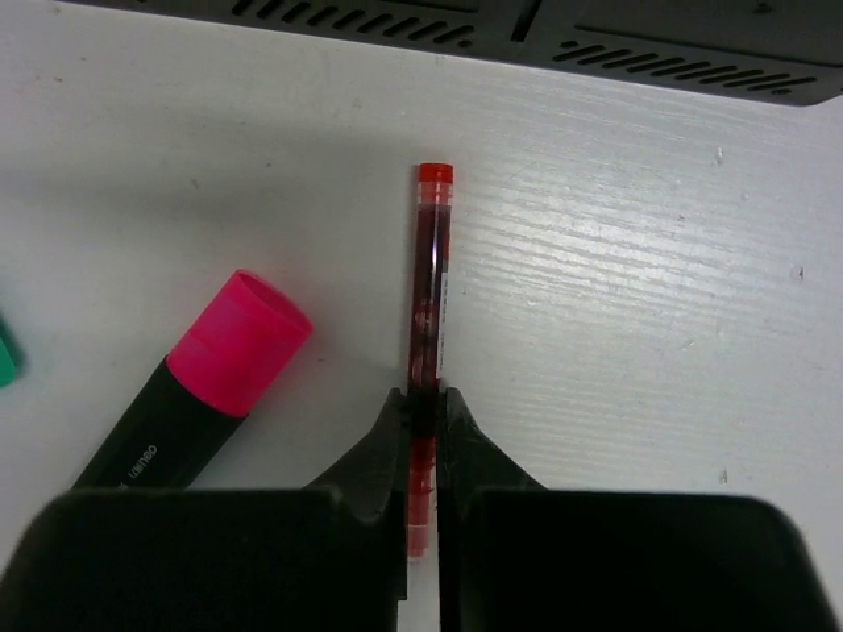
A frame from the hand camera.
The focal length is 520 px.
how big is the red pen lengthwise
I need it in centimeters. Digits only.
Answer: 11.6
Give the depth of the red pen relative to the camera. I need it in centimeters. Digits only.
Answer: 13.8
